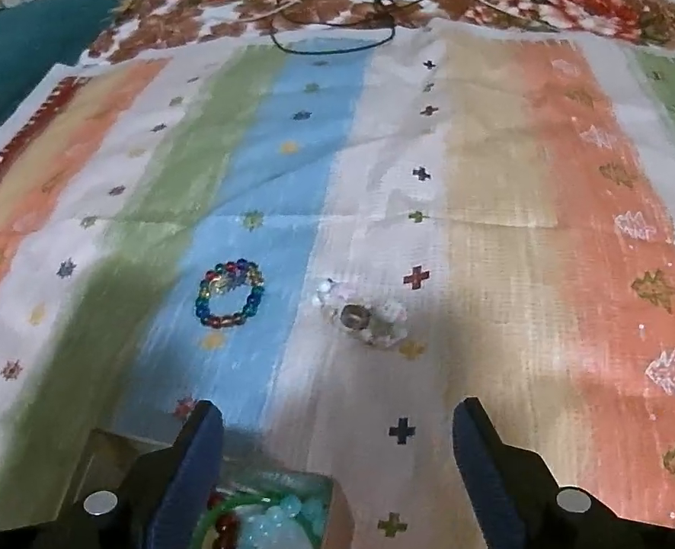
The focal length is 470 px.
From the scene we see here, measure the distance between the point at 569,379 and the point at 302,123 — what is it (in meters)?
0.376

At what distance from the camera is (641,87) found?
485 millimetres

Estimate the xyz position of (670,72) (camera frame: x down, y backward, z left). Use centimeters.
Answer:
(-29.9, -50.4, -47.7)

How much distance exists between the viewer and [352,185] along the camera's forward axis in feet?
1.357

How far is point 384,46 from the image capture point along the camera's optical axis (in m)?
0.601

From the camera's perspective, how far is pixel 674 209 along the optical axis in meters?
0.350

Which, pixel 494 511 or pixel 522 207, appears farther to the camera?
pixel 522 207

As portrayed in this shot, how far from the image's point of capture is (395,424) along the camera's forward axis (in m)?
0.269

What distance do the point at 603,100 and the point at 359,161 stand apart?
0.318m

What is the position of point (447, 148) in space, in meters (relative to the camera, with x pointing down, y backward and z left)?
(-0.121, -0.429, -0.105)

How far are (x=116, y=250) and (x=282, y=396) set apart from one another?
0.233 m

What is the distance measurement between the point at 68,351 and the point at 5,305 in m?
0.128

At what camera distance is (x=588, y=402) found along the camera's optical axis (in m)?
0.258

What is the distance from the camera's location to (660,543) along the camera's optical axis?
0.198ft

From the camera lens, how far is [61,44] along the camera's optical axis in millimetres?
764

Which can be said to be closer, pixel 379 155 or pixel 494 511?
pixel 494 511

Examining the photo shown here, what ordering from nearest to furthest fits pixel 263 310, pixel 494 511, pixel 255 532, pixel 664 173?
pixel 494 511, pixel 255 532, pixel 263 310, pixel 664 173
